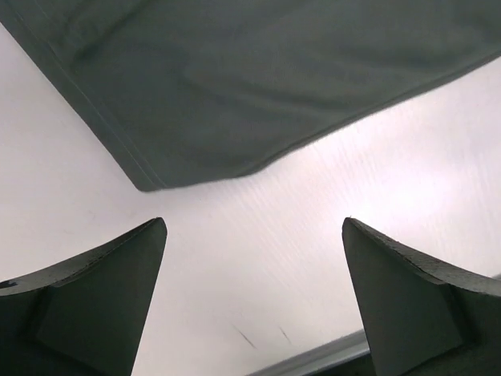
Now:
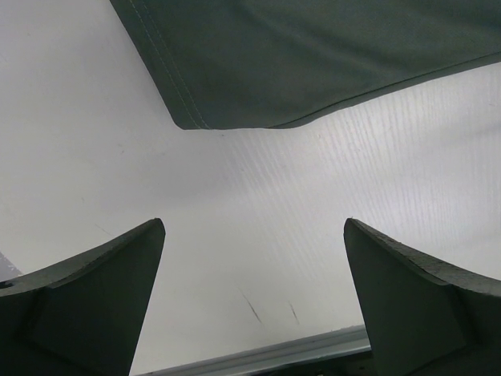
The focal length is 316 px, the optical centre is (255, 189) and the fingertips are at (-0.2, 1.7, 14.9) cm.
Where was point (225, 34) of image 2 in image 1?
[172, 104]
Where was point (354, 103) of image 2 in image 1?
[304, 145]
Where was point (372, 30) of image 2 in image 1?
[307, 82]
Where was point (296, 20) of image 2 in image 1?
[235, 82]
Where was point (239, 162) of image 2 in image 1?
[206, 211]
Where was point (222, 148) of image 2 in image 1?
[189, 201]
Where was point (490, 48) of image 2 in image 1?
[415, 82]
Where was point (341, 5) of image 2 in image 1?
[274, 64]
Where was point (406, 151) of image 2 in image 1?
[361, 178]
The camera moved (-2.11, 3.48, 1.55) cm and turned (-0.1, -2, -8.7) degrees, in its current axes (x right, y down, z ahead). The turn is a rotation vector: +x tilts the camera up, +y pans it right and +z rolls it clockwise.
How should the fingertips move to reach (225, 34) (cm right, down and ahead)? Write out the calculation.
Same point in image 1: (172, 104)
Lens distortion: small
With the camera's turn undone = (172, 104) rotated by (0.1, 2, 8.7) degrees = (197, 93)
Disparity in y = 93 − 34 = 59 px
Pixels from centre = 93 − 189 = -96 px
Depth = (focal length × move down − pixels from centre × move ahead) ÷ disparity = (316 × 3.48 − (-96) × 1.55) ÷ 59 = (1099.68 − (-148.8)) ÷ 59 = 1248.48 ÷ 59 = 21.2 cm
Right of the camera = (x − centre x) × depth ÷ focal length = (225 − 255) × 21.2 ÷ 316 = -2.0 cm
Down from the camera = (y − centre y) × depth ÷ focal length = (34 − 189) × 21.2 ÷ 316 = -10.4 cm
Offset = (right, down, depth) − fingertips = (-2.0, -10.4, 21.2) − (-0.2, 1.7, 14.9) = (-1.8, -12.1, 6.3) cm
Between the fingers? no
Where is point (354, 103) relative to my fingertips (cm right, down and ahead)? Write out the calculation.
Same point in image 1: (304, 145)
Lens distortion: small
With the camera's turn undone = (304, 145) rotated by (0.1, 2, 8.7) degrees = (322, 153)
Disparity in y = 153 − 103 = 50 px
Pixels from centre = 153 − 189 = -36 px
Depth = (focal length × move down − pixels from centre × move ahead) ÷ disparity = (316 × 3.48 − (-36) × 1.55) ÷ 50 = (1099.68 − (-55.8)) ÷ 50 = 1155.48 ÷ 50 = 23.1 cm
Right of the camera = (x − centre x) × depth ÷ focal length = (354 − 255) × 23.1 ÷ 316 = 7.2 cm
Down from the camera = (y − centre y) × depth ÷ focal length = (103 − 189) × 23.1 ÷ 316 = -6.3 cm
Offset = (right, down, depth) − fingertips = (7.2, -6.3, 23.1) − (-0.2, 1.7, 14.9) = (7.4, -8.0, 8.2) cm
Between the fingers? no
